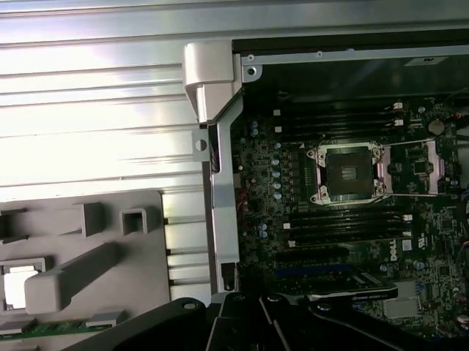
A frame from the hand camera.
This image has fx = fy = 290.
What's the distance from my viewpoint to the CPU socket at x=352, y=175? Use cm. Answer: About 35.7 centimeters.
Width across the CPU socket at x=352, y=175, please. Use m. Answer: About 0.086 meters.
